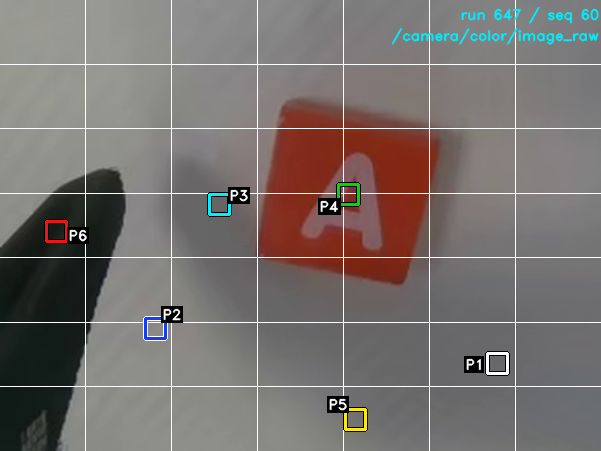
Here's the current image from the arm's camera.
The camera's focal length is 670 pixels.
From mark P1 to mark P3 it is 7.2 cm.
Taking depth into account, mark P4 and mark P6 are 5.1 cm apart.
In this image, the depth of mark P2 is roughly 15.4 cm.
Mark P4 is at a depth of 12.5 cm.
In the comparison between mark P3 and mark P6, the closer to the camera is mark P6.
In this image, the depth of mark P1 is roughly 15.1 cm.
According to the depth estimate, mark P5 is 15.8 cm from the camera.
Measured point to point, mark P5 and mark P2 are 5.1 cm apart.
